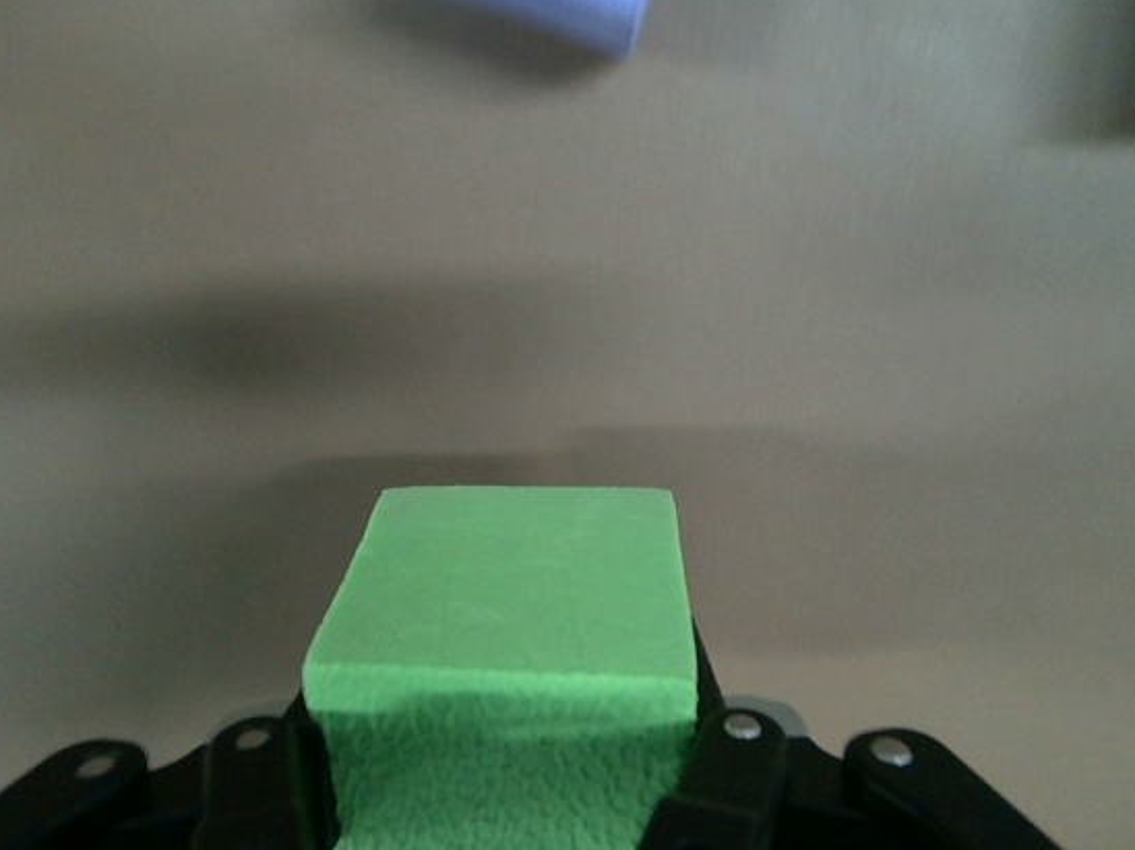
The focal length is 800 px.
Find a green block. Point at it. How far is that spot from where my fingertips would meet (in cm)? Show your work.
Where the fingertips would meet: at (522, 648), depth: about 16.4 cm
Green block: at (499, 664), depth: about 11.2 cm
Forward = object depth - fingertip depth = 11.2 - 16.4 = -5.2 cm
Right of the fingertips: about 0.0 cm
Down from the fingertips: about -1.6 cm
Distance = sqrt(forward^2 + right^2 + down^2) = sqrt((-5.2)^2 + 0.0^2 + (-1.6)^2) = 5.4 cm
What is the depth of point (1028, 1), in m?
0.202
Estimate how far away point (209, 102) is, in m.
0.217
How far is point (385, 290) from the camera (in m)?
0.226
